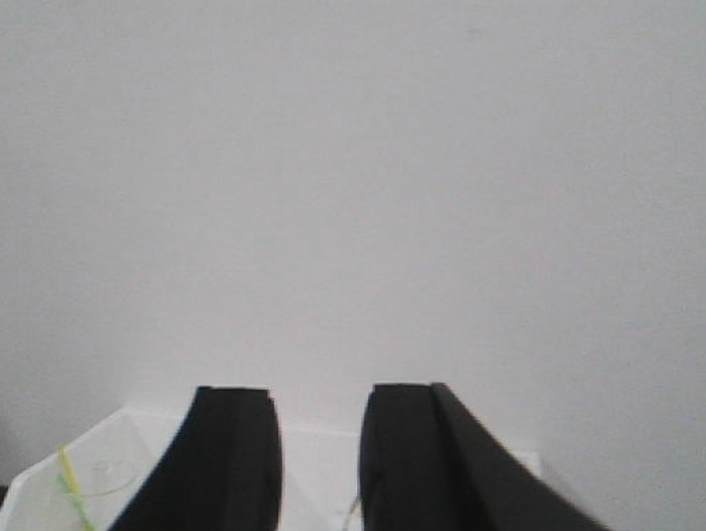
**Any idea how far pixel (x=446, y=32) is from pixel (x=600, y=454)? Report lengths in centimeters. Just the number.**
44.2

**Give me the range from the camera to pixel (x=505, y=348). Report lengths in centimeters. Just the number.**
70.4

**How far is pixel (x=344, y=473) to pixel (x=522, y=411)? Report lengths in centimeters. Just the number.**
20.1

